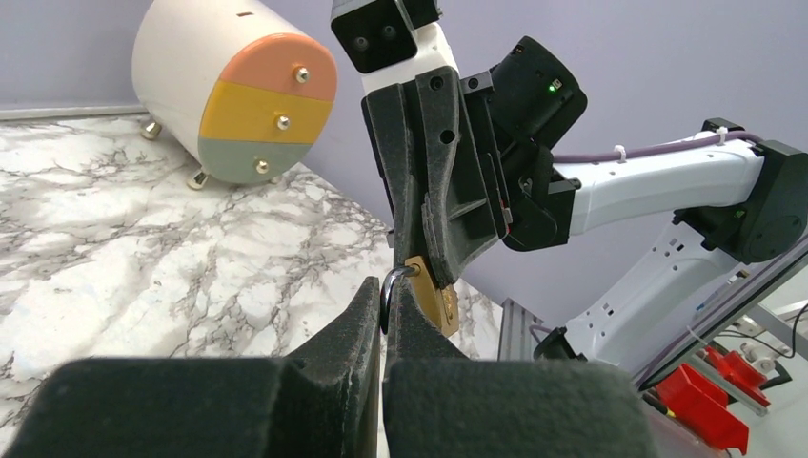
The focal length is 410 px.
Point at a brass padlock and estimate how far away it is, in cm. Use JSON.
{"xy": [435, 300], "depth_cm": 17.2}
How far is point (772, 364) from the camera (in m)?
1.227
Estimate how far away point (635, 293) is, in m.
0.469
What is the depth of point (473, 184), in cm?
22.9
